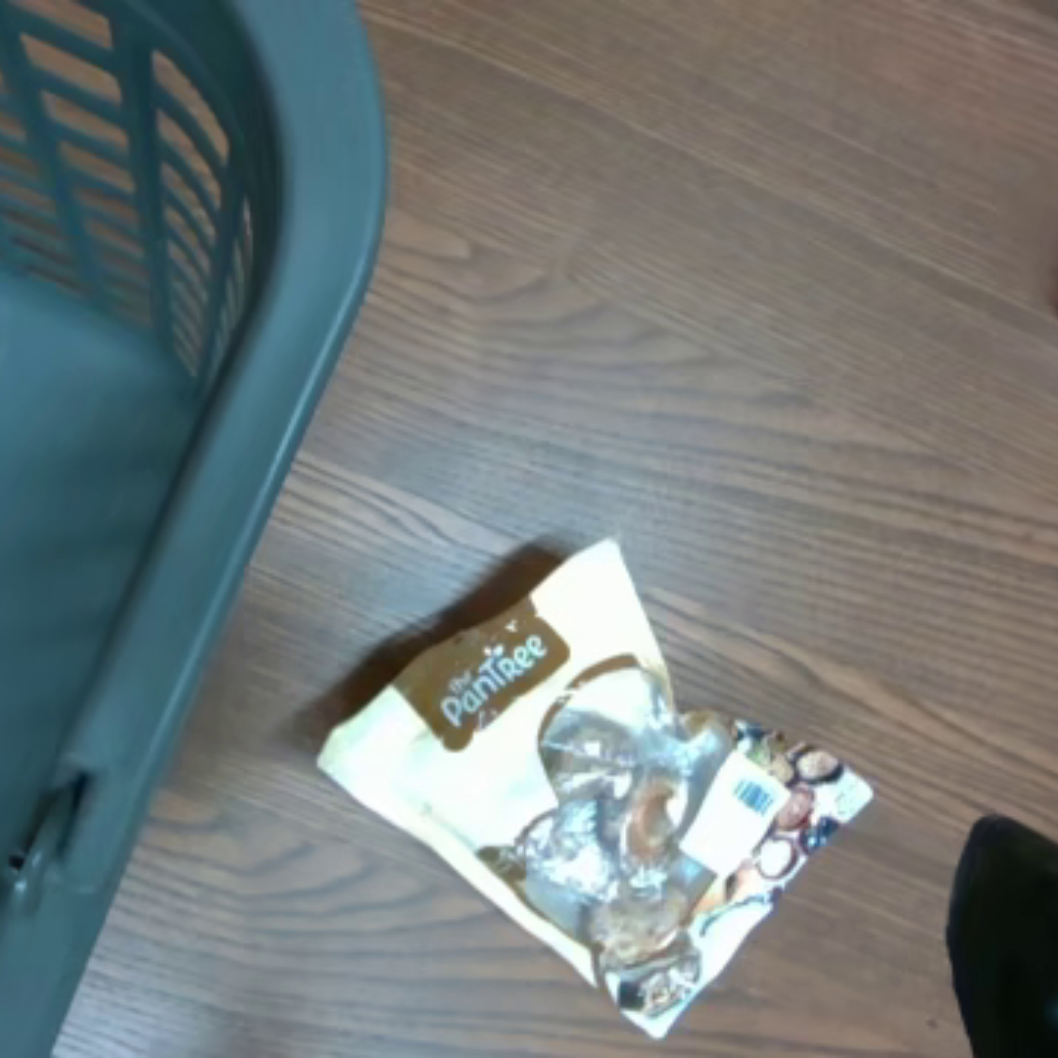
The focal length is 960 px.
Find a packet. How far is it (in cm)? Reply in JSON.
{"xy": [624, 812], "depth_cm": 41.5}
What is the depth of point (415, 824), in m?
0.415
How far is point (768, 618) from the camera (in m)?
0.466
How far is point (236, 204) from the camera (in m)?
0.200
